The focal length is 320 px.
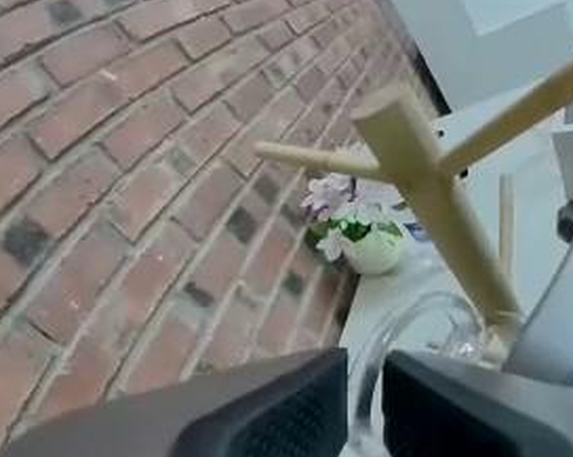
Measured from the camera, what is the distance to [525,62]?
91.1cm

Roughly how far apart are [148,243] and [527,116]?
362 mm

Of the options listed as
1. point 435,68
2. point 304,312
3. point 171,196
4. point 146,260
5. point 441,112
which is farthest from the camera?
point 441,112

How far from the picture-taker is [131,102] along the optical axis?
0.363 metres

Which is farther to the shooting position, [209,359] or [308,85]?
[308,85]

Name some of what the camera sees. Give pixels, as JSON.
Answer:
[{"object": "clear glass cup", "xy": [418, 327]}]

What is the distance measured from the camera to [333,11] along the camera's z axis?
783mm

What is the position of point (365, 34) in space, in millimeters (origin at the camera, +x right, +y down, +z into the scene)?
(232, -629, 896)

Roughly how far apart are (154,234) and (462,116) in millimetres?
741

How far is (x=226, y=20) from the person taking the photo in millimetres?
493

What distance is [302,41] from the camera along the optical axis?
0.638 meters

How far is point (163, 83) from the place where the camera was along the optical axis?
39.6 cm

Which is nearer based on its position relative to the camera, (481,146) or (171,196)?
(481,146)

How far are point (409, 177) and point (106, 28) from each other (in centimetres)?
43.5

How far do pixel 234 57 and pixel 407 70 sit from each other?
0.907 metres

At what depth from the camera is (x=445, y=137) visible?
2.204ft

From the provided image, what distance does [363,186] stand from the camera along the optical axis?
1.452ft

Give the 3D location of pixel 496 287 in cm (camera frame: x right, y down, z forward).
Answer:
(9.0, 2.8, 11.9)
